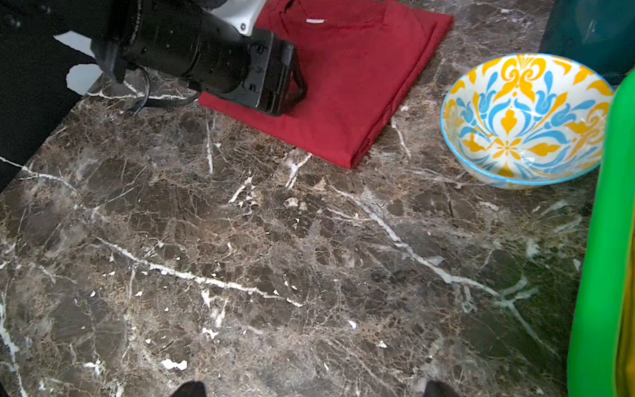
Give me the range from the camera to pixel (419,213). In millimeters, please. Pixel (419,213) sits about 286 millimeters away.
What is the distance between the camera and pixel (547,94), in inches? It's about 10.4 inches away.
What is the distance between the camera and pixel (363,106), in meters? Close to 0.341 meters.
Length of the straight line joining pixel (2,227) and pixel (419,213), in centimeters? About 61.0 centimeters, straight-line.
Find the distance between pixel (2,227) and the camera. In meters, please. The depth is 0.448 meters.
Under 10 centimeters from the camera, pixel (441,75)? No
